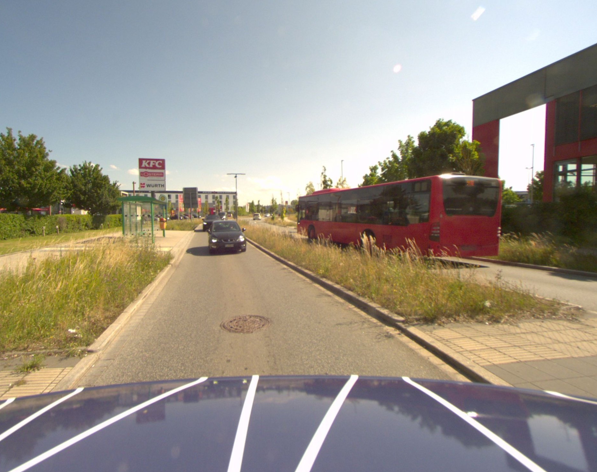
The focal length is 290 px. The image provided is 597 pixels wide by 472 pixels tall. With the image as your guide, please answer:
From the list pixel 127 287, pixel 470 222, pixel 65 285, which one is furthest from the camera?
pixel 470 222

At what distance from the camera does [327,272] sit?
7.24m

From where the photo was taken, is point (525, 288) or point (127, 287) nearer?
point (127, 287)

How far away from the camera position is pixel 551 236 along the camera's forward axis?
1741cm

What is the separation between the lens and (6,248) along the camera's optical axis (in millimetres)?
11413

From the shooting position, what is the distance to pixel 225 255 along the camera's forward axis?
12.7 meters

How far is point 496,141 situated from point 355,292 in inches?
1151

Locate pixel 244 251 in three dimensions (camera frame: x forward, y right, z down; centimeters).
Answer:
(1302, -255, 70)

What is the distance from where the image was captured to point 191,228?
28913 mm

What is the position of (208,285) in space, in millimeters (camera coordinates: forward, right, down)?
(7240, -2341, 1274)

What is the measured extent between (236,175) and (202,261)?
29613 mm

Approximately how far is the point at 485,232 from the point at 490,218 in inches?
15.6

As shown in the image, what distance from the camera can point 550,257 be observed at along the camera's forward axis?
10395mm

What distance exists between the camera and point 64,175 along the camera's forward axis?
17.4m

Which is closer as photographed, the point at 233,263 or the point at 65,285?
the point at 65,285

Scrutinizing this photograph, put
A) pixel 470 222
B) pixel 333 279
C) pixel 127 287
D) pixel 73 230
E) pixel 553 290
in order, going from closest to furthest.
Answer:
pixel 127 287, pixel 333 279, pixel 553 290, pixel 470 222, pixel 73 230

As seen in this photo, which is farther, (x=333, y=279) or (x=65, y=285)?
(x=333, y=279)

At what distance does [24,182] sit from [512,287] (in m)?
22.8

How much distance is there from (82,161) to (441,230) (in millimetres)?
30353

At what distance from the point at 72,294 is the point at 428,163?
22711 mm

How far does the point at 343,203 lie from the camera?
729 inches

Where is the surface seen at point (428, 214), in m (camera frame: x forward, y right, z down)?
(9.60, 3.84, -0.65)

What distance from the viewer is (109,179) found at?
2624 centimetres
